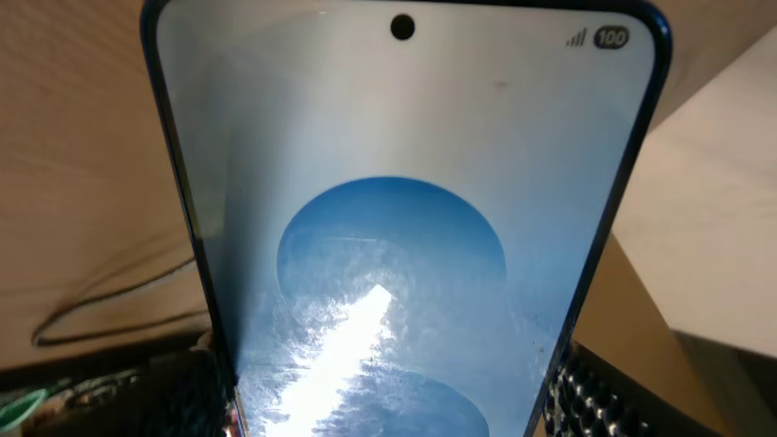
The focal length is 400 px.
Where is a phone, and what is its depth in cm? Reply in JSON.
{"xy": [406, 135], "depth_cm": 6.2}
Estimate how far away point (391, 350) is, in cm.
8.3
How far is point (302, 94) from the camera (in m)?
0.060
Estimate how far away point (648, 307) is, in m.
0.855
